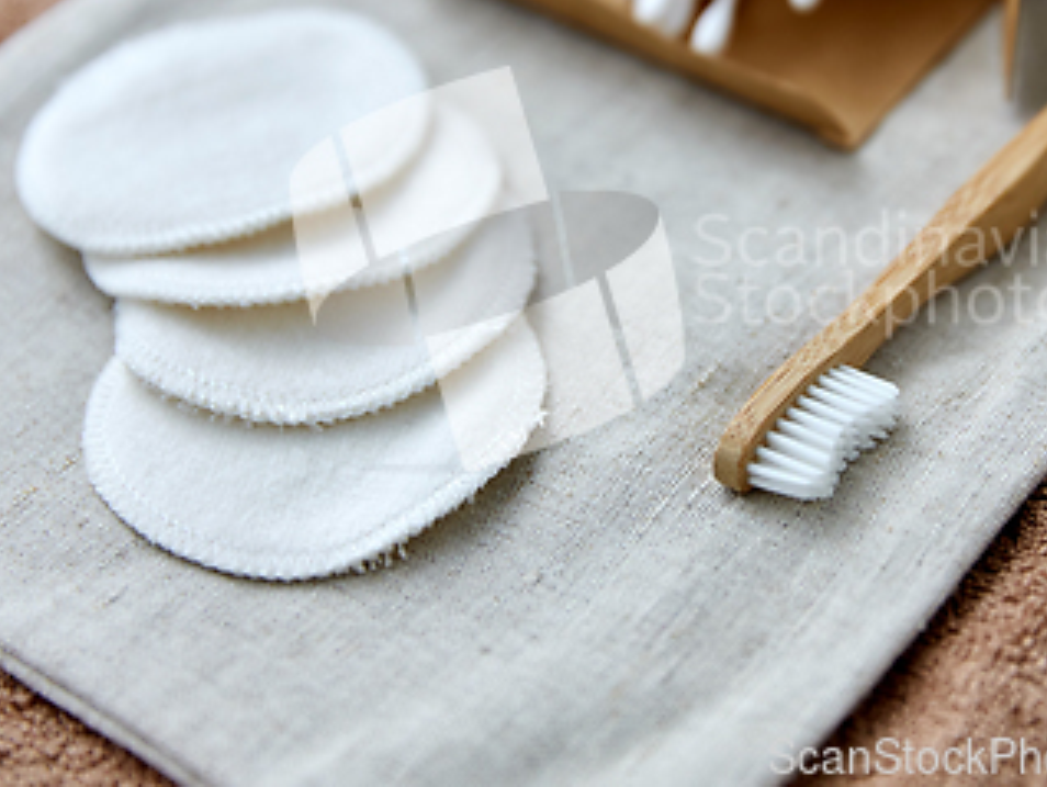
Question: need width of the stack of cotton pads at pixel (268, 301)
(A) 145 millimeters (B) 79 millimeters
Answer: B

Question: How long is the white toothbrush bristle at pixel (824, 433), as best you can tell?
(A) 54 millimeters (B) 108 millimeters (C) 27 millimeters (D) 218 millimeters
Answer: C

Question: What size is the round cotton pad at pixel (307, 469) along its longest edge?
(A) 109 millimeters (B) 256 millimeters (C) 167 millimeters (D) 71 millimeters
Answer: D

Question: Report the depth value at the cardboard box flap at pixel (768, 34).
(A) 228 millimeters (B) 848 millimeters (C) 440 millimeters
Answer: C

